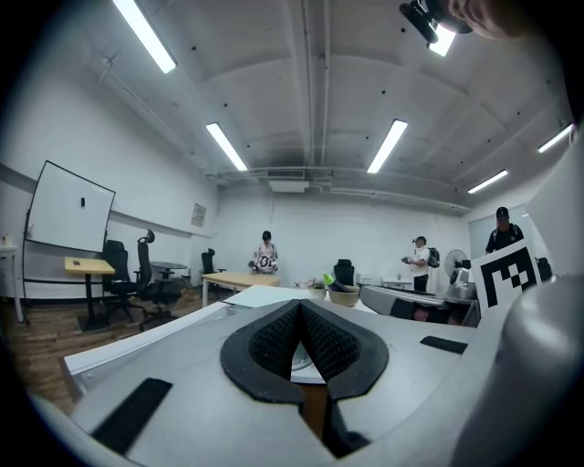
Give me the depth of the bowl seen at (345, 295). Answer in centimetres. Roughly is fine. -> It's roughly 37 cm from the lens.
What's the camera depth reading for the point at (199, 172) in centimetres? Roughly is fine. -> 307 cm from the camera.
Need depth of the point at (190, 171) from the camera. Answer in centimetres. Roughly is fine. -> Depth: 276 cm.
distance from camera to the point at (286, 152) in centimetres? Roughly is fine. -> Maybe 302 cm.
Which has more distance from the camera: the point at (268, 133) or the point at (294, 215)? -> Probably the point at (294, 215).
Estimate the distance between the camera and the point at (283, 157). Answer in centimetres. Roughly is fine. -> Roughly 319 cm.
At what distance from the camera does the point at (229, 203) appear in centimetres? Roughly is fine. -> Depth: 396 cm.
distance from the bowl seen at (345, 295) to the point at (286, 152) in centimetres? Roughly is fine. -> Straight line: 339 cm.
